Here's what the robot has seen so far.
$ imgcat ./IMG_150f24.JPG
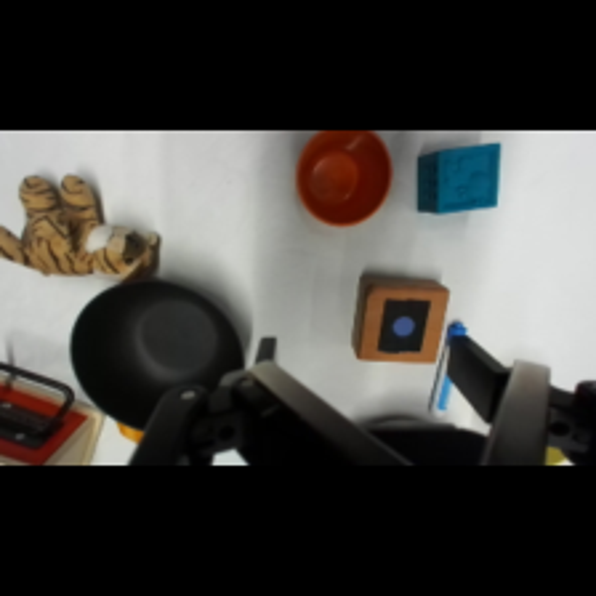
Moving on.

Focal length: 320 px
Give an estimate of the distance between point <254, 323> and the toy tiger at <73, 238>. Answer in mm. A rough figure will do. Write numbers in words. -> One hundred ninety-nine millimetres.
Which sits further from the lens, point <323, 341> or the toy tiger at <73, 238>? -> Point <323, 341>.
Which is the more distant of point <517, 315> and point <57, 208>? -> Point <517, 315>.
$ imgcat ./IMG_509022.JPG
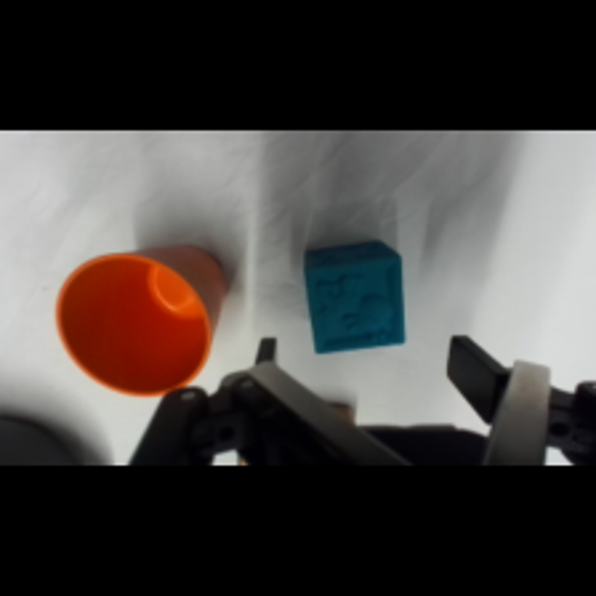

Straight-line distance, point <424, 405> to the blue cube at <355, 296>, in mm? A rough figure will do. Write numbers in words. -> One hundred thirty-nine millimetres.
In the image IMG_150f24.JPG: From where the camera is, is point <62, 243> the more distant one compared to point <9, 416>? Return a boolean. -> False
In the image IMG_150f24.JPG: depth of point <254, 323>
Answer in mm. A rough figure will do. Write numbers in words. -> Three hundred eighty-five millimetres.
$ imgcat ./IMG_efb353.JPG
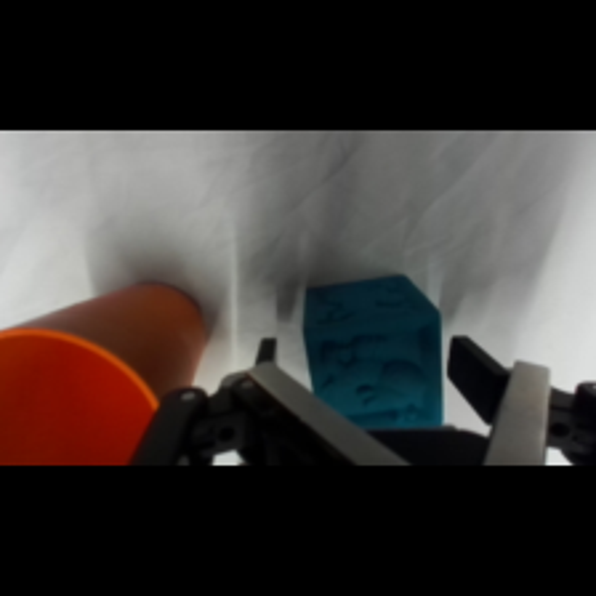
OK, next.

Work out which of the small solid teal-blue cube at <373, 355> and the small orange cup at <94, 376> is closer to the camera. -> The small solid teal-blue cube.
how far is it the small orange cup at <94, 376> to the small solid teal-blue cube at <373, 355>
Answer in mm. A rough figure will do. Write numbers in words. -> One hundred forty-five millimetres.
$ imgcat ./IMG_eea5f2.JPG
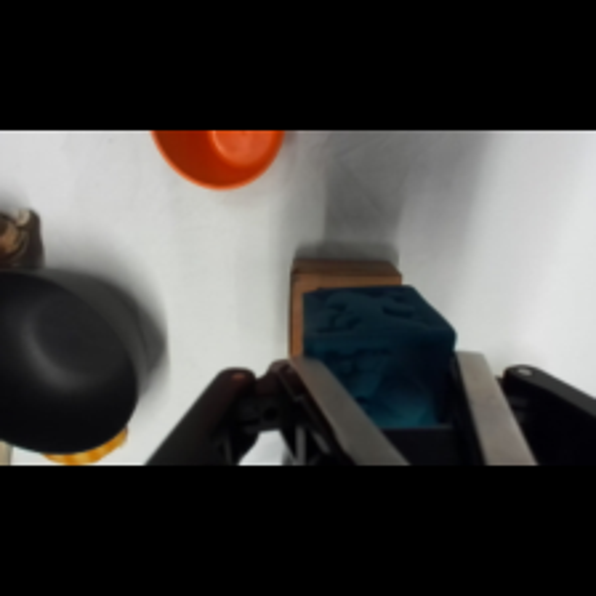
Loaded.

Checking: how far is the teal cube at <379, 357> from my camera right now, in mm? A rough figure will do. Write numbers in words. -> One hundred seventeen millimetres.
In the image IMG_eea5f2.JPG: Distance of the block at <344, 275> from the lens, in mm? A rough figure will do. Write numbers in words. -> Two hundred fifty millimetres.
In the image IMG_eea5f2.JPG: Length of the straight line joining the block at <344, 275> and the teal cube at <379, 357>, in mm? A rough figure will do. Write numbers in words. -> One hundred thirty-nine millimetres.
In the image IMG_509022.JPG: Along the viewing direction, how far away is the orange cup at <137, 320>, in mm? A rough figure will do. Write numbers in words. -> Two hundred fourteen millimetres.
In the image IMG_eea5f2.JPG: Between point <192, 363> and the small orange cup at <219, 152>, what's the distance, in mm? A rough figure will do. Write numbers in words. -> Two hundred millimetres.
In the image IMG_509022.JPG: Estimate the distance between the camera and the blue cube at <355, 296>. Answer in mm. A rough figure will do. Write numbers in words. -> One hundred eighty-seven millimetres.
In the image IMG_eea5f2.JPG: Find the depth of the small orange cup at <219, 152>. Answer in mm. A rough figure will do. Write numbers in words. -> Two hundred fifty-five millimetres.
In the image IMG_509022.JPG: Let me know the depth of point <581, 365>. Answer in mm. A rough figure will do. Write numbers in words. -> Two hundred fifty-two millimetres.
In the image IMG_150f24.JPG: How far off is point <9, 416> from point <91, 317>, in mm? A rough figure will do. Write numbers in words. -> One hundred sixty-six millimetres.
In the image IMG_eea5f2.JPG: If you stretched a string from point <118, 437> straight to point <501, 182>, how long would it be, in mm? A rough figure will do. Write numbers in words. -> Four hundred forty-four millimetres.
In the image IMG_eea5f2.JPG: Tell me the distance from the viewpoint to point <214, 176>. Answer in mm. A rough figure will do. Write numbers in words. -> Two hundred eleven millimetres.
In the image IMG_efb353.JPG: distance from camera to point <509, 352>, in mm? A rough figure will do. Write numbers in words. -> One hundred eighty-three millimetres.
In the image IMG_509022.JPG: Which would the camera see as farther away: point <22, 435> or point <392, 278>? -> Point <22, 435>.
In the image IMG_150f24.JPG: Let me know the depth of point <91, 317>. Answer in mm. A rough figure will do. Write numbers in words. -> Three hundred twenty-nine millimetres.
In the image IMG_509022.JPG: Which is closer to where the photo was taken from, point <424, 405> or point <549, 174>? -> Point <549, 174>.
